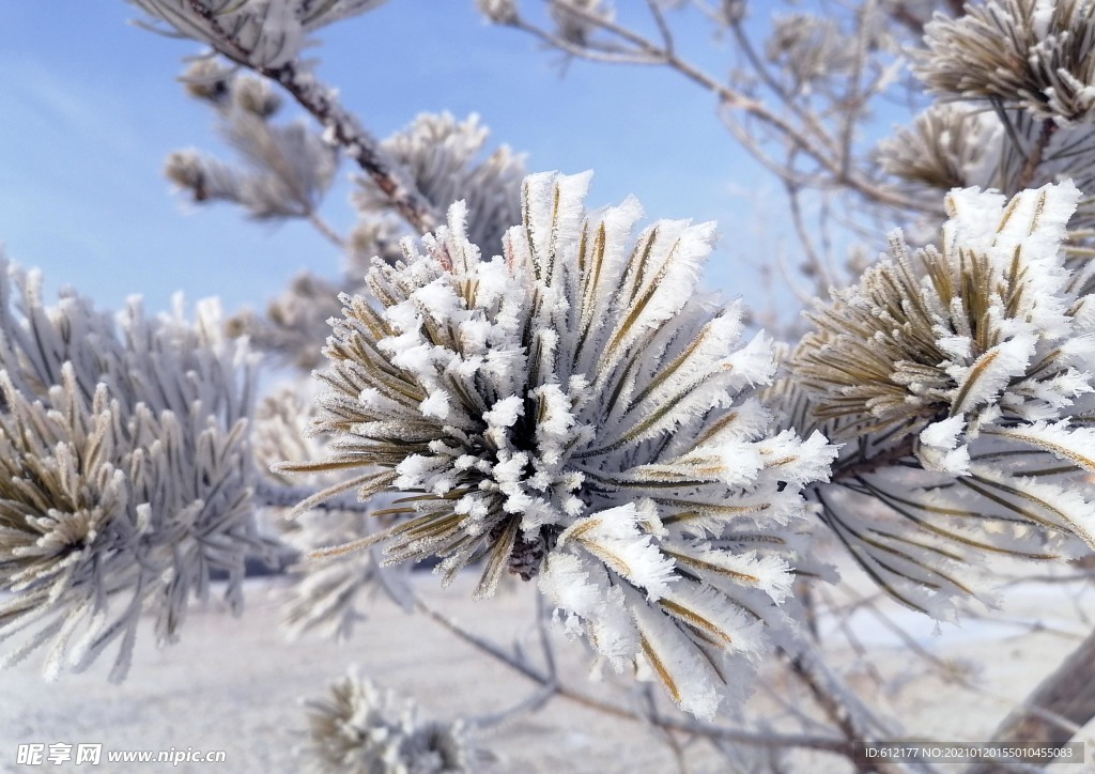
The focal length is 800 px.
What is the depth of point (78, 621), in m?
0.21
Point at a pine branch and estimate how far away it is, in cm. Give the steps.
Pixel: (356, 143)
Edge pixels: (281, 66), (435, 227)
Span in the image = sqrt((435 - 281)**2 + (227 - 66)**2) = 223 px
Physical span ~ 7.0 cm
Distance = focal length * physical span / span in the image = 800 * 7.0 / 223 = 25.1 cm
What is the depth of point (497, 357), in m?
0.13
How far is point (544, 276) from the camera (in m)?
0.14
